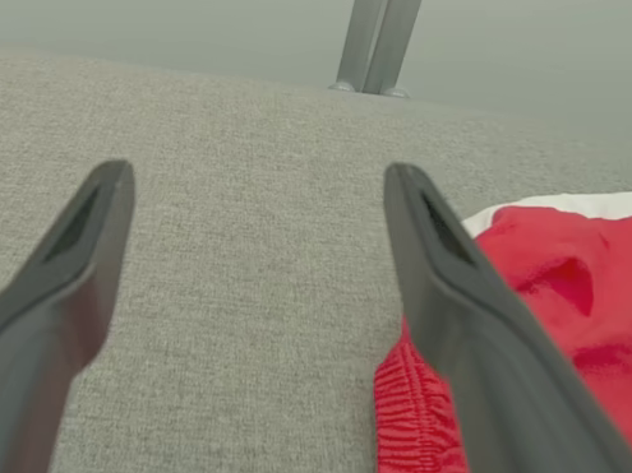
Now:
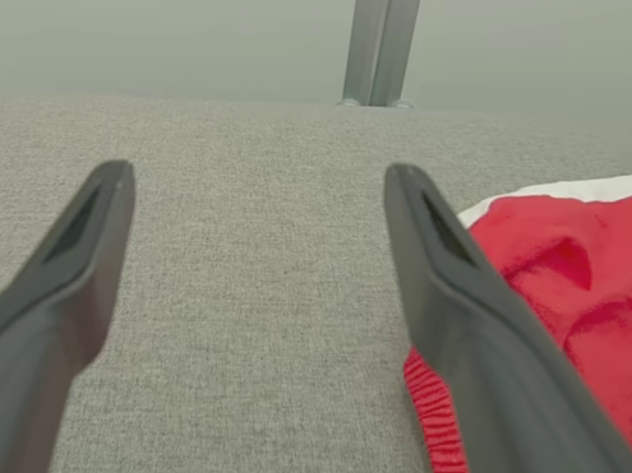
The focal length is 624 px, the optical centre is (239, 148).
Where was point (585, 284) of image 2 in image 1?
[586, 310]
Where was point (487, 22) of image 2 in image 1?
[493, 15]
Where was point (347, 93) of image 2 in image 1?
[342, 76]
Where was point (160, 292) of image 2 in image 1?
[120, 282]
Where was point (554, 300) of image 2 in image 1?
[552, 329]
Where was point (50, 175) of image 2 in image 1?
[15, 140]
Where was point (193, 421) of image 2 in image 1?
[142, 434]
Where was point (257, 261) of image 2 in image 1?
[230, 256]
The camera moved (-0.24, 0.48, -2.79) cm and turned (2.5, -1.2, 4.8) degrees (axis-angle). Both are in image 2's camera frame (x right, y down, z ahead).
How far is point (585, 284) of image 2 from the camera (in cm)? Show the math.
Match in image 1: (586, 310)
Lens distortion: small
Without the rotation = (586, 310) rotated by (-2.5, 1.2, -4.8) degrees = (621, 311)
Disparity in x = 621 - 585 = 36 px
Pixels from centre = 621 - 239 = 382 px
Depth = (focal length * move right - pixels from centre * move ahead) / disparity = (624 * (-0.24) - 382 * (-2.79)) / 36 = (-149.76 - (-1065.78)) / 36 = 916.02 / 36 = 25.4 cm
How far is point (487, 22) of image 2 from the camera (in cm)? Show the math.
Match in image 1: (493, 15)
Lens distortion: small
Without the rotation = (493, 15) rotated by (-2.5, 1.2, -4.8) degrees = (495, 21)
Disparity in x = 495 - 487 = 8 px, too small to triangulate
Depth by eye ≈ 75.4 cm
